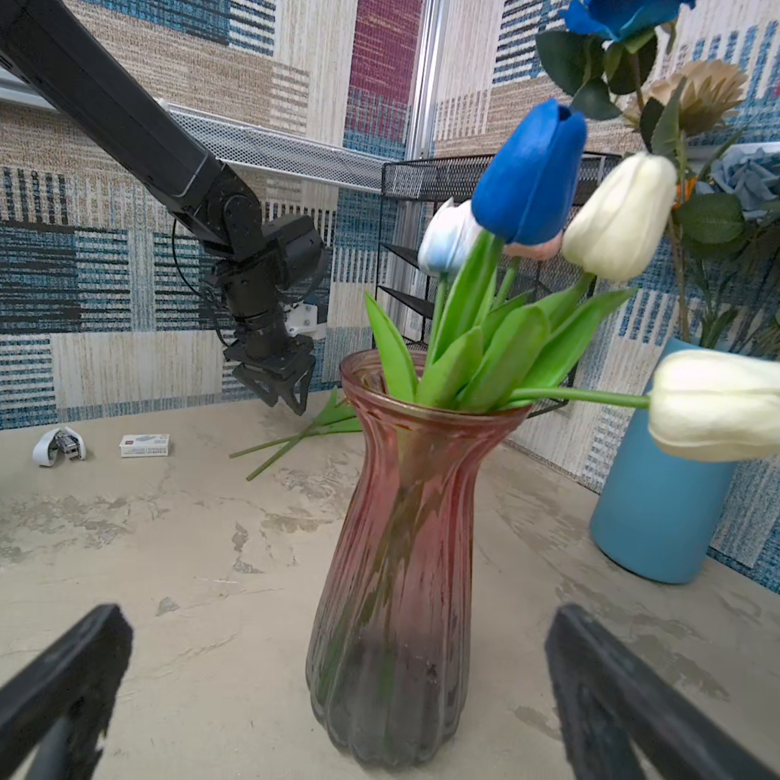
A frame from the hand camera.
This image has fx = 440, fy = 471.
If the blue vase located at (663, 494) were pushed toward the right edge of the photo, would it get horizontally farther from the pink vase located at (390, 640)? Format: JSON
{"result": "yes"}
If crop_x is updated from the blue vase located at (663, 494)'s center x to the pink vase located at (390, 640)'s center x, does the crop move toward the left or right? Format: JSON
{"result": "left"}
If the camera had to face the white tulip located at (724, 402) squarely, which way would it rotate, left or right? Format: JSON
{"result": "right"}
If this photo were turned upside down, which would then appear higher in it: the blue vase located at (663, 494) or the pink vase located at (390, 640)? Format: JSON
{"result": "the pink vase"}
